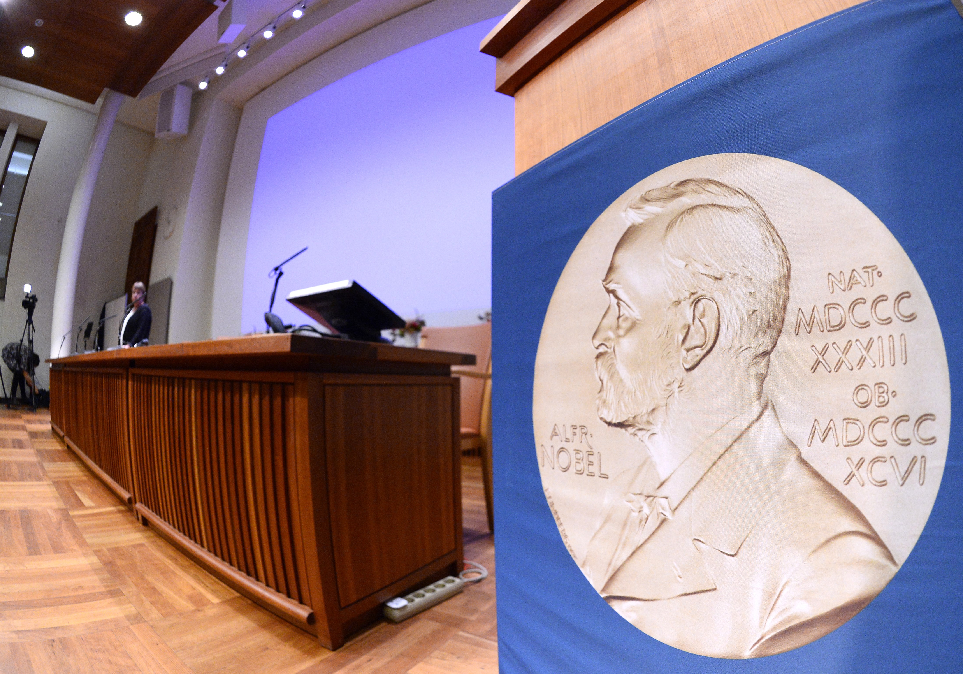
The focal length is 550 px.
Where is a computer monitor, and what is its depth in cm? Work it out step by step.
Pixel: (347, 310)
Edge pixels: (291, 293), (403, 326)
Apparent size = sqrt((403 - 291)^2 + (326 - 293)^2) = 117 px
Real size ≈ 41.2 cm
Depth = focal length * real size / apparent size = 550 * 41.2 / 117 = 193.7 cm
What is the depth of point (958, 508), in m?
0.563
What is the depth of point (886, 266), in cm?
60.3
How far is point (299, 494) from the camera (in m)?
1.349
